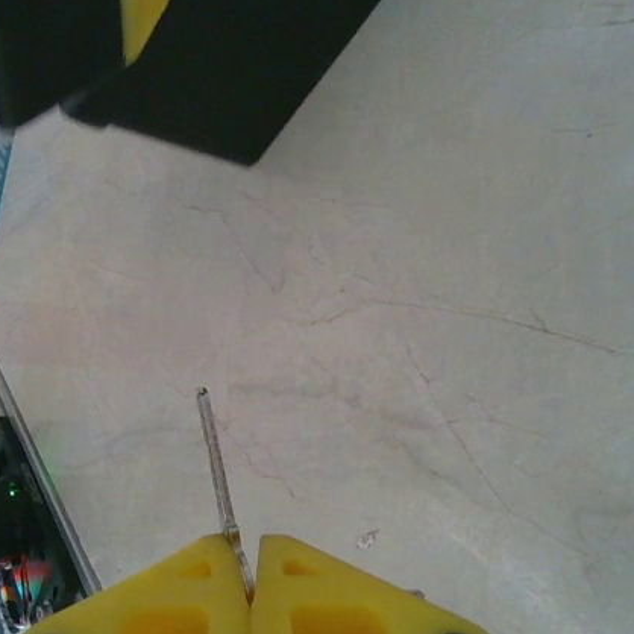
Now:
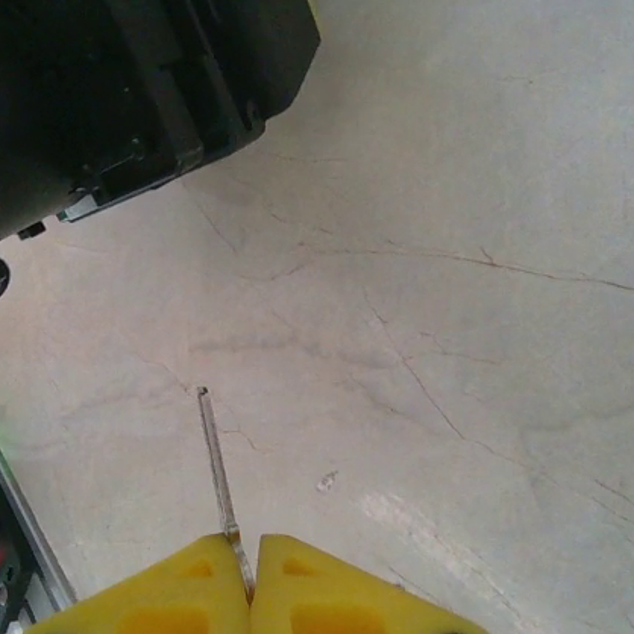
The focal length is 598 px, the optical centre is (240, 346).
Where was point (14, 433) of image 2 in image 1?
[59, 452]
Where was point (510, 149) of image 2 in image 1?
[566, 208]
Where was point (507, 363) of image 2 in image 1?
[559, 438]
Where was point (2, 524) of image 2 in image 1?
[47, 540]
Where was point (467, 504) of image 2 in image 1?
[515, 582]
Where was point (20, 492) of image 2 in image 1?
[65, 511]
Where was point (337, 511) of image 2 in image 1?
[377, 572]
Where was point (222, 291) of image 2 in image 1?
[261, 332]
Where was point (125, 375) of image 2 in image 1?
[165, 407]
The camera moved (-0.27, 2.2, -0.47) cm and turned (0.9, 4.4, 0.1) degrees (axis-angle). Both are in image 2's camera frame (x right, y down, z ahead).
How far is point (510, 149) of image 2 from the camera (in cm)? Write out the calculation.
In image 1: (566, 208)
Lens distortion: small
With the camera's turn undone = (566, 208) rotated by (-0.9, -4.4, -0.1) degrees = (508, 222)
Disparity in y = 222 - 149 = 73 px
Pixels from centre = 222 - 346 = -124 px
Depth = (focal length * move down - pixels from centre * move ahead) / disparity = (598 * 2.2 - (-124) * (-0.47)) / 73 = (1315.6 - 58.28) / 73 = 1257.32 / 73 = 17.2 cm
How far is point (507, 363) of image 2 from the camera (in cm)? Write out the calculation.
In image 1: (559, 438)
Lens distortion: small
With the camera's turn undone = (559, 438) rotated by (-0.9, -4.4, -0.1) degrees = (503, 444)
Disparity in y = 444 - 363 = 81 px
Pixels from centre = 444 - 346 = 98 px
Depth = (focal length * move down - pixels from centre * move ahead) / disparity = (598 * 2.2 - 98 * (-0.47)) / 81 = (1315.6 - (-46.06)) / 81 = 1361.66 / 81 = 16.8 cm
